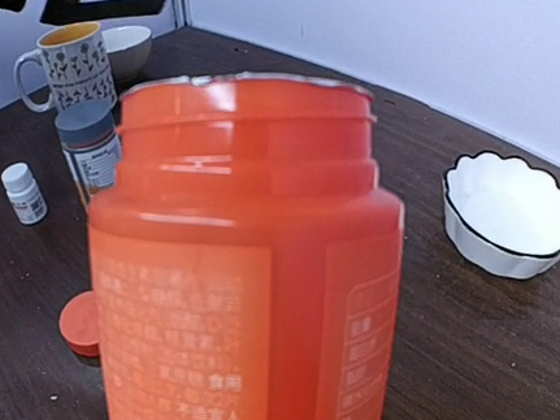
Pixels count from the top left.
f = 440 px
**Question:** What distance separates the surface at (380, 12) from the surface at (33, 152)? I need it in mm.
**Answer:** 508 mm.

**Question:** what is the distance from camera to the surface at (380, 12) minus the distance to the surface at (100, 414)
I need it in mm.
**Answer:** 309 mm.

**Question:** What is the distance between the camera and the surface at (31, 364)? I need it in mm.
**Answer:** 287 mm.

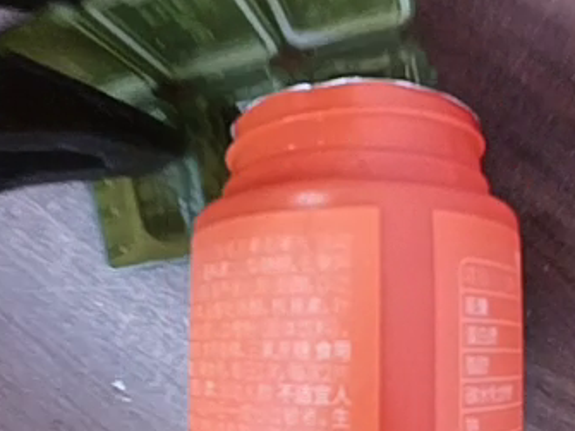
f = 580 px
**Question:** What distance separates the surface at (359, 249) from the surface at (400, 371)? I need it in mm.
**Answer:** 16 mm.

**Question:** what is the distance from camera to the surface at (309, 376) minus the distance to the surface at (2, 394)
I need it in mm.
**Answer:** -112 mm.

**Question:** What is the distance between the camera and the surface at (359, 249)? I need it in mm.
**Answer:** 74 mm.

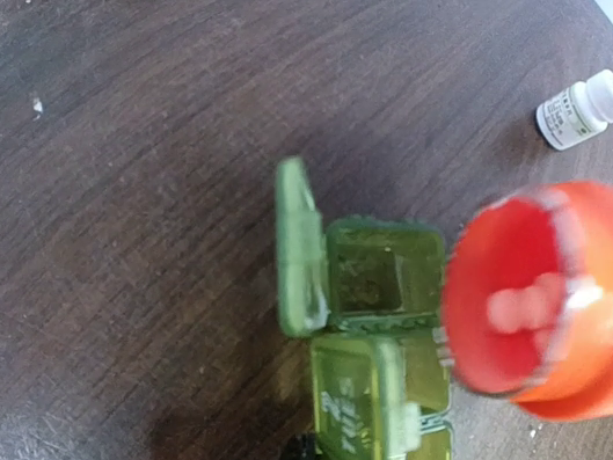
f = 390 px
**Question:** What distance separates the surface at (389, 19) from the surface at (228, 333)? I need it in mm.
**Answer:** 155 mm.

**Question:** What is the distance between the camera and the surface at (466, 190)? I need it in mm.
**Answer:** 153 mm.

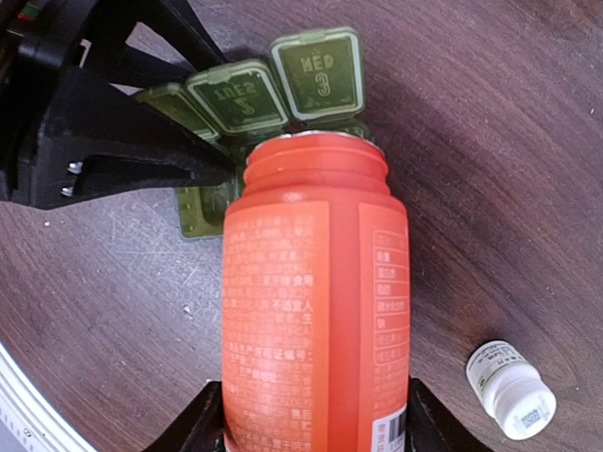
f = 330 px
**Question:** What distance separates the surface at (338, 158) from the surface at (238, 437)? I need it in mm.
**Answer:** 77 mm.

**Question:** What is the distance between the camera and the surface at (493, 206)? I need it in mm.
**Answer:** 139 mm.

